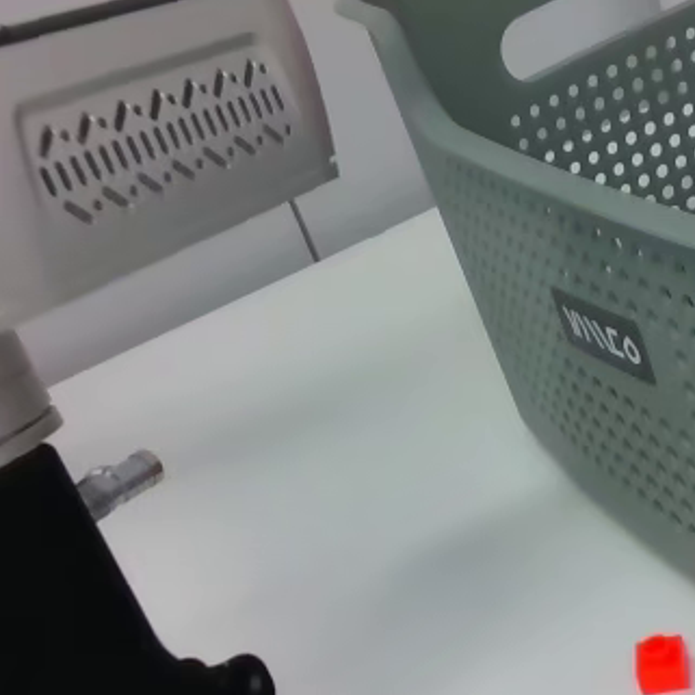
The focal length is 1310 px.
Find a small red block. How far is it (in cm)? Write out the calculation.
Position in the image: (661, 659)
Edge pixels: (660, 636), (665, 690)
Size in the image = √((665 − 660)² + (690 − 636)²) = 54 px
True size ≈ 1.7 cm
Depth = focal length × true size ÷ size in the image = 1310 × 1.7 ÷ 54 = 41.2 cm
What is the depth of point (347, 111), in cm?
81.1
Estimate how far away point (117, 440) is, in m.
0.678
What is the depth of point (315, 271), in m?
0.787
